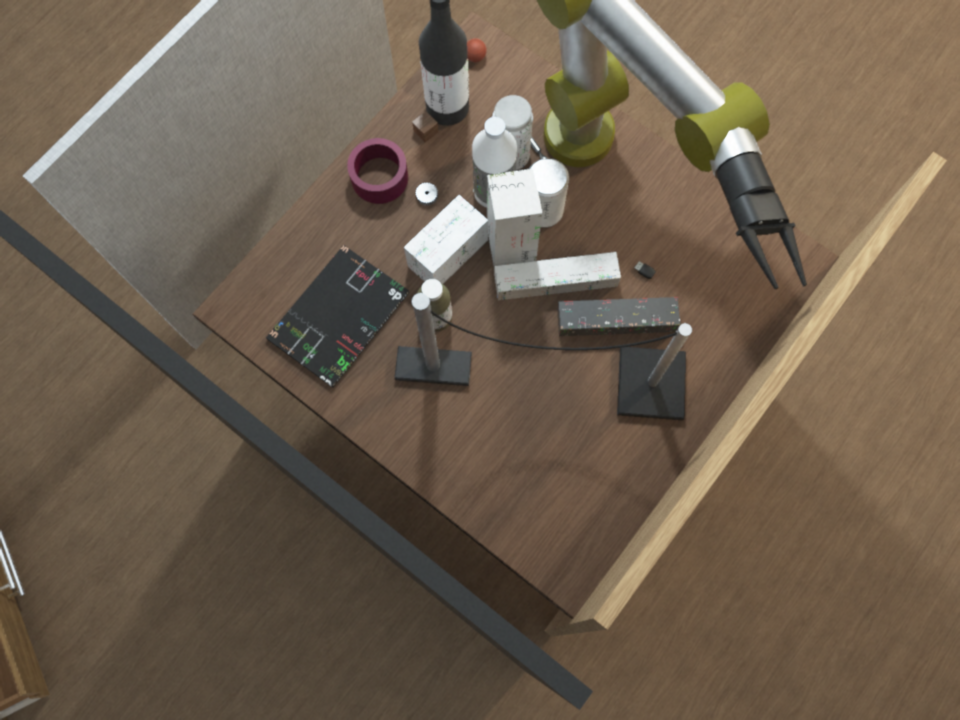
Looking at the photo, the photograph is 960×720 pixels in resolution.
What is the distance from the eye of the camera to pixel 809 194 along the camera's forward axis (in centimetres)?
233.2

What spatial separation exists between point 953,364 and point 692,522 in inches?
28.52

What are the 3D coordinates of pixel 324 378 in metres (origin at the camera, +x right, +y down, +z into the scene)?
(-0.247, 0.029, 1.513)

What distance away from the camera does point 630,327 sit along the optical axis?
1.511 m

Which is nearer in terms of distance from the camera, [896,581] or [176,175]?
[176,175]

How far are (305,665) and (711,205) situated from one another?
125.9 centimetres

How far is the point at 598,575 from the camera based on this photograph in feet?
4.702

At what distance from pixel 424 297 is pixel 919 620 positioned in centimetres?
144.6

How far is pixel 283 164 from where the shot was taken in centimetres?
202.4

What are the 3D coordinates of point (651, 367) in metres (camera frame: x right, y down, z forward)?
(0.272, 0.012, 1.510)

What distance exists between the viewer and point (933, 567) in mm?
2074

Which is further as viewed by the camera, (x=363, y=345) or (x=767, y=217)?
(x=363, y=345)

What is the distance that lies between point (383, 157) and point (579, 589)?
788 mm

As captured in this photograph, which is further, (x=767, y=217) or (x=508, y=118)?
(x=508, y=118)

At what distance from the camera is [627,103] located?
2408 mm

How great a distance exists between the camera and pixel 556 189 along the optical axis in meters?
1.483

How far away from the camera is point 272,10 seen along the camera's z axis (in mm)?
1653
